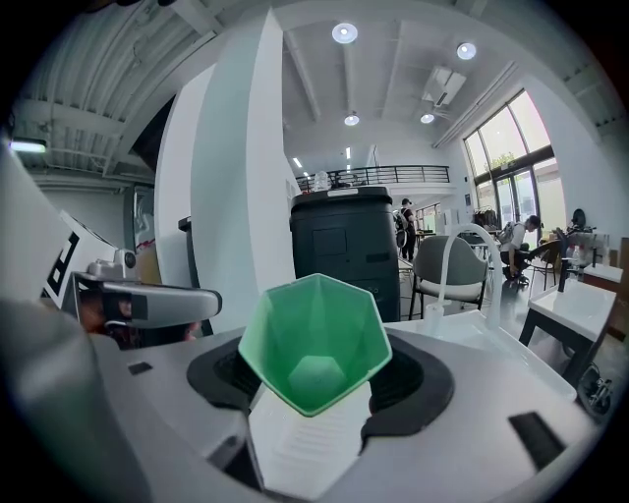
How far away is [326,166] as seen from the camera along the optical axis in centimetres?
594.3

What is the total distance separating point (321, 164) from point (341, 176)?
104.9 centimetres

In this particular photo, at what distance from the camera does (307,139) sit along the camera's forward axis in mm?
5056

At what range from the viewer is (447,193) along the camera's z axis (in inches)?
178.65

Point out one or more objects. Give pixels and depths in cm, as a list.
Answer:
- cup (315, 338): 11.4 cm

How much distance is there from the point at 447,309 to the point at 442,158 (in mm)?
6619

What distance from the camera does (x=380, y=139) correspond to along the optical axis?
4775mm

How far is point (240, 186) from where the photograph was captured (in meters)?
0.29

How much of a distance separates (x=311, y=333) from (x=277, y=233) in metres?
0.36

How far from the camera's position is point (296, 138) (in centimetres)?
499.6

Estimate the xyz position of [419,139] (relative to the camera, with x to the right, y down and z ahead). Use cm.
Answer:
(415.8, -454.5, 445.9)

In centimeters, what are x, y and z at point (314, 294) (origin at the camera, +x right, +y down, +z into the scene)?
(-0.2, 3.1, 10.4)

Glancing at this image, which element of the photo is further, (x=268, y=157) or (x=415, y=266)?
(x=415, y=266)

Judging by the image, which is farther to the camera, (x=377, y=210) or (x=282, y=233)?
(x=377, y=210)

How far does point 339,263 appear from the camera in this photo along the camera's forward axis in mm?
680

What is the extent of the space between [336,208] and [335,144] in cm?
610.2

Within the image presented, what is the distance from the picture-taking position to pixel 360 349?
96 mm

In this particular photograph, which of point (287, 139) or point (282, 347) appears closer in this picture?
point (282, 347)
